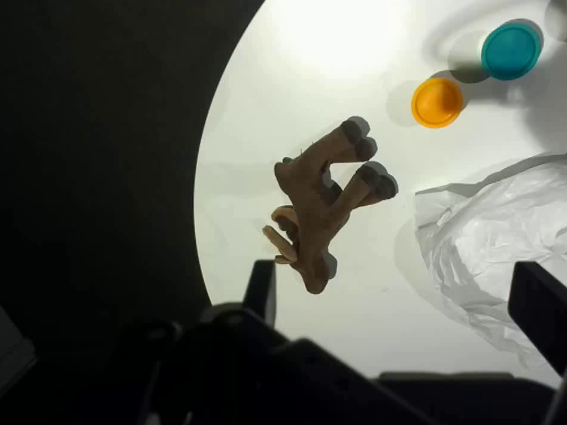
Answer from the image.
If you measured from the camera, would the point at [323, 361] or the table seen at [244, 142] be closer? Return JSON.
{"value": "point at [323, 361]"}
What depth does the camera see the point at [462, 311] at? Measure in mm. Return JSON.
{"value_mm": 515}
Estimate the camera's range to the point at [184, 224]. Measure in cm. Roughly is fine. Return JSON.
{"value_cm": 170}
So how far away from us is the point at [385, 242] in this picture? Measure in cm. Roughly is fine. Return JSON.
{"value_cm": 59}
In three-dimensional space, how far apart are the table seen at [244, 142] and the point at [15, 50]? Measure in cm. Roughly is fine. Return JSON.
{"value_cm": 138}
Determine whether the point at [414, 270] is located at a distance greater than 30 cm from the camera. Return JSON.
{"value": true}
